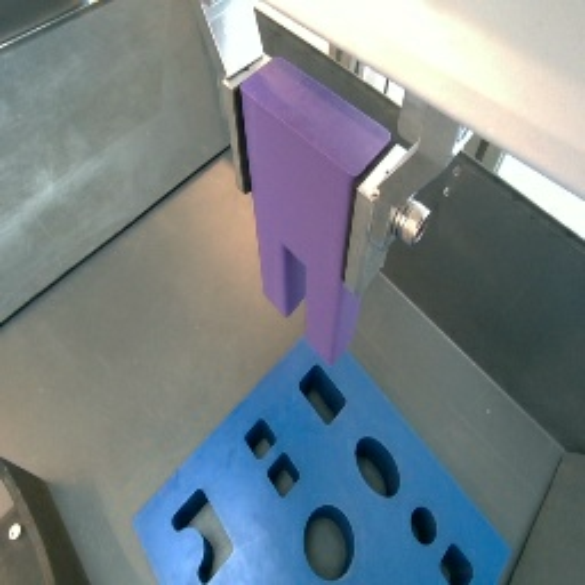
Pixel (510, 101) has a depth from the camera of 2.5 inches.
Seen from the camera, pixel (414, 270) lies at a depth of 16.7 inches.
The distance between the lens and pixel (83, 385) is 15.9 inches.
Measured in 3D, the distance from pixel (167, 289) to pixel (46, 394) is 6.3 inches.
